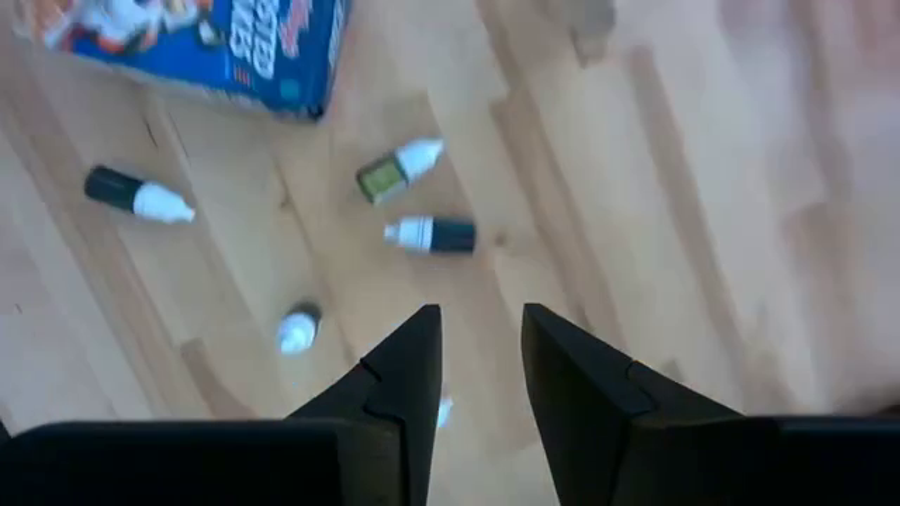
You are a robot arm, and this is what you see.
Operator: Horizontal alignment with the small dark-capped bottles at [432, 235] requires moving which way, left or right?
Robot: Left
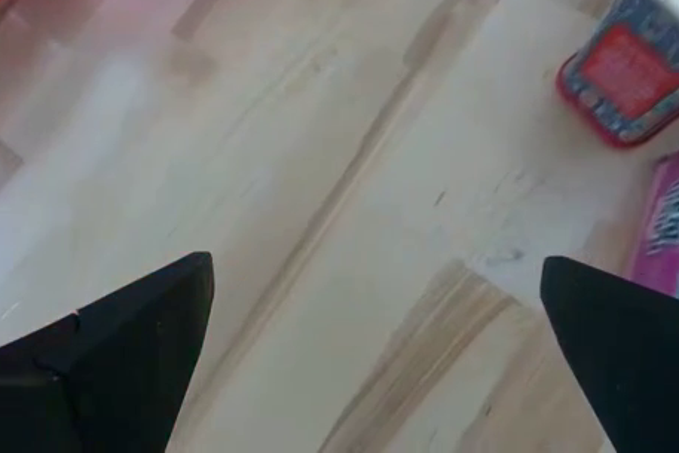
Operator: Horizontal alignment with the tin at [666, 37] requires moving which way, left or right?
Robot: Right
